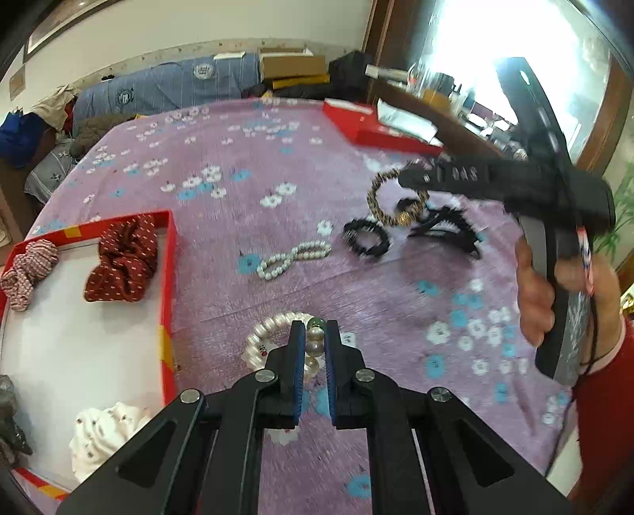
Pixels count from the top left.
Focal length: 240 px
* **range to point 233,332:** 17.3 cm
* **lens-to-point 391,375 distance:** 17.0 cm
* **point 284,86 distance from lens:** 103.0 cm
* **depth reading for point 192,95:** 108.2 cm
